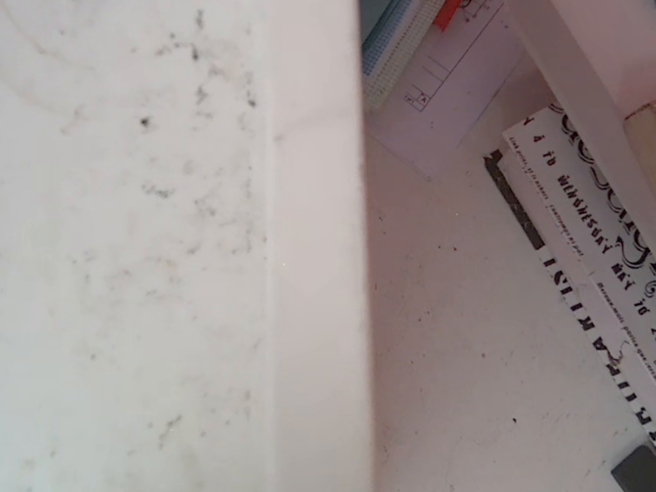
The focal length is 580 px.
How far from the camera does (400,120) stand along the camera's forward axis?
1.244 feet

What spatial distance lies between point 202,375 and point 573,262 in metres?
0.29

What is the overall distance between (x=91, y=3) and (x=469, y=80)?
0.31 meters

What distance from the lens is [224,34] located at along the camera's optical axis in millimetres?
118

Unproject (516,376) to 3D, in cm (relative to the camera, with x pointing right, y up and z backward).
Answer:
(11.2, -7.2, -35.2)

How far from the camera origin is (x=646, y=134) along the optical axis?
25.8cm

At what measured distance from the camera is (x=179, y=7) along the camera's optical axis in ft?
0.39

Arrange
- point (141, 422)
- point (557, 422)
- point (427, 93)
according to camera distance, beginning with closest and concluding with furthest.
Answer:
point (141, 422)
point (557, 422)
point (427, 93)

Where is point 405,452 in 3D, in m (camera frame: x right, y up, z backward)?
(0.044, -0.110, -0.343)

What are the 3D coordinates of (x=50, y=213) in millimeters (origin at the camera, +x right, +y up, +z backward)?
(-54, 6, -115)

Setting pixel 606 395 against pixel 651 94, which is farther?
pixel 606 395

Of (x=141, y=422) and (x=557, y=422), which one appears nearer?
(x=141, y=422)

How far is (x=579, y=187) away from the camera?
331 millimetres

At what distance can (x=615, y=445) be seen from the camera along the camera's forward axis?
0.34 m

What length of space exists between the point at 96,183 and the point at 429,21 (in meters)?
0.31

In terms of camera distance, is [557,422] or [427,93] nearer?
[557,422]

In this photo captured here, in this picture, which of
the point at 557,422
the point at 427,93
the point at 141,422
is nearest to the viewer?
the point at 141,422

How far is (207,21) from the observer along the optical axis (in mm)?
118

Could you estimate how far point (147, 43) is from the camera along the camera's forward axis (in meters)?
0.12

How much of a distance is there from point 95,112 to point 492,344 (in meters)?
0.29

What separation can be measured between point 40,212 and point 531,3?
0.28m

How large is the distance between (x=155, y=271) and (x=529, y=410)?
0.29 m

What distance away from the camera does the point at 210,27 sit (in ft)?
0.39
